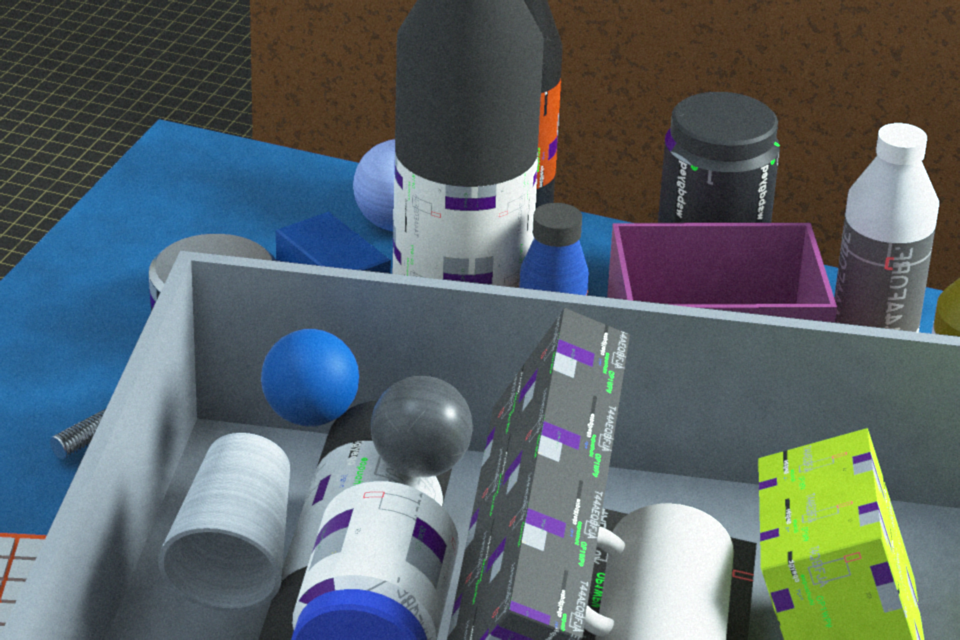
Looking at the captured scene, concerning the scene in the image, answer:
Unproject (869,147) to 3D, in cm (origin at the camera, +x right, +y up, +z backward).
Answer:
(29.4, 13.0, -190.7)

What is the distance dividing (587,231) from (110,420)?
1.657 ft

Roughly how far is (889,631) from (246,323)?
0.46 metres

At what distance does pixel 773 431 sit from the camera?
1.51 m

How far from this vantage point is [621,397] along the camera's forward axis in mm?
1513

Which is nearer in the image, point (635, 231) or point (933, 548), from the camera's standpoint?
point (933, 548)

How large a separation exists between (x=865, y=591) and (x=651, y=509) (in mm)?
123

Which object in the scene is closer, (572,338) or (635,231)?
(572,338)

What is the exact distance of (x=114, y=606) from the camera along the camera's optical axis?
1410mm

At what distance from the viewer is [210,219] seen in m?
1.77

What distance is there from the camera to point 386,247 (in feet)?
5.74

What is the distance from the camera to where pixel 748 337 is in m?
1.48

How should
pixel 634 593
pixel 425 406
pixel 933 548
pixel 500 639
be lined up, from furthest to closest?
1. pixel 933 548
2. pixel 425 406
3. pixel 634 593
4. pixel 500 639

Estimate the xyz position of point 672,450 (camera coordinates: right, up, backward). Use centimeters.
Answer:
(11.7, -7.9, -152.9)

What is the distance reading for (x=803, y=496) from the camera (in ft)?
4.40

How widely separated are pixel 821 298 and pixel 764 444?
4.46 inches

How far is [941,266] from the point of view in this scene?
1939 millimetres

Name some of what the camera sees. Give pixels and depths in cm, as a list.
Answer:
- cup [236,507]: 133.2 cm
- mug [664,577]: 128.0 cm
